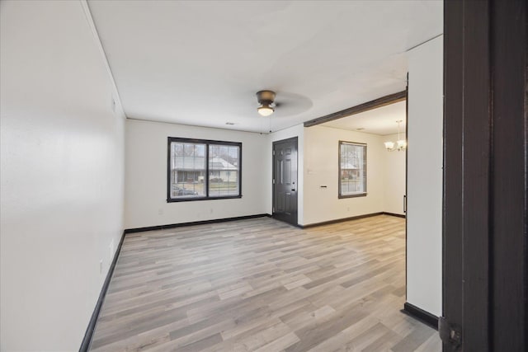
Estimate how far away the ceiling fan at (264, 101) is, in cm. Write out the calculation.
Opposite edges: (266, 90), (266, 116)
Real size ~ 37.2 cm
Apparent size = 116 - 90 = 26 px
Focal length ~ 220 px
Depth = focal length * real size / apparent size = 220 * 37.2 / 26 = 314.8 cm
